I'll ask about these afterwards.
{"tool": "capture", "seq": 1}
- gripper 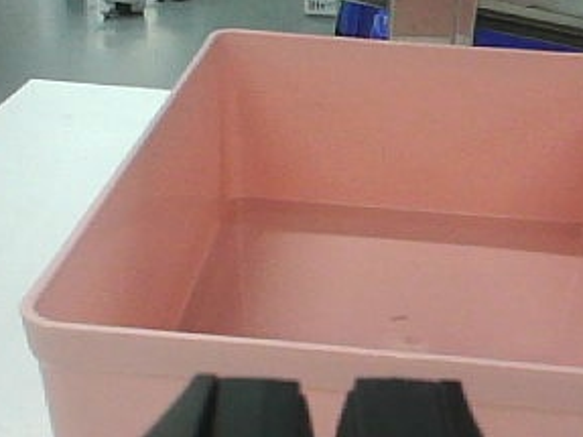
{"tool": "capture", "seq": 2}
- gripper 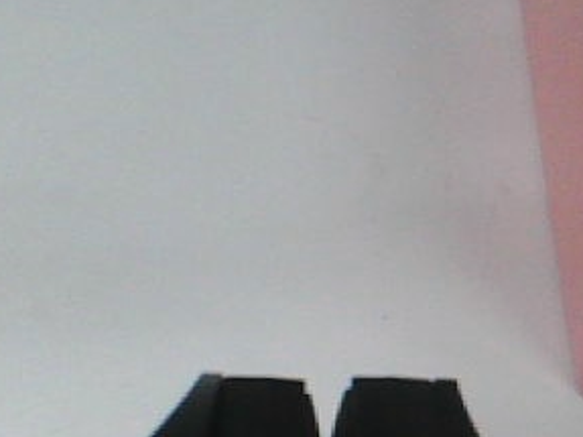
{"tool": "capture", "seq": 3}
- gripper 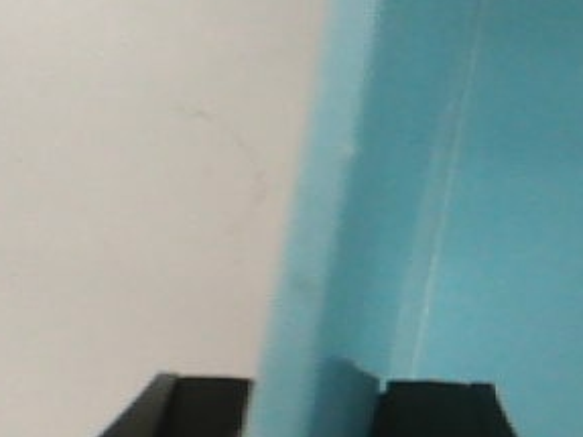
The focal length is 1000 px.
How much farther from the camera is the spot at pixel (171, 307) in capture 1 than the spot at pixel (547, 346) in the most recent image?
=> 0.257 m
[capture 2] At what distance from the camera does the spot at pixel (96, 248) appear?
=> Approx. 0.360 m
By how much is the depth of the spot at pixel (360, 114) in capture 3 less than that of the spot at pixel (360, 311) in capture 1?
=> 0.367 m
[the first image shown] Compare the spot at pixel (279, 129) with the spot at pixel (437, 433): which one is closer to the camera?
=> The spot at pixel (437, 433)
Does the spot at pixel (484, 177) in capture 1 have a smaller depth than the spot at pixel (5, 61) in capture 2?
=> No
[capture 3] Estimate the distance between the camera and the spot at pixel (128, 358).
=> Approx. 0.300 m
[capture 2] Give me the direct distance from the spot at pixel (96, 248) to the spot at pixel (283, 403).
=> Approx. 0.261 m
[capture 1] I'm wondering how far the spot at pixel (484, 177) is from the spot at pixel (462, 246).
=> Approx. 0.049 m
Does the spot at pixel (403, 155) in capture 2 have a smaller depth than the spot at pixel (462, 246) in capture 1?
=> Yes
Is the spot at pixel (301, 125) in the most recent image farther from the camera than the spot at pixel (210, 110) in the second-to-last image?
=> No
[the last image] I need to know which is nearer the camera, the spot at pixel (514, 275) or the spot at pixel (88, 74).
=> The spot at pixel (514, 275)
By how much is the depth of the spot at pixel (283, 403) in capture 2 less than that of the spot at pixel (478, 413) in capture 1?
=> 0.184 m
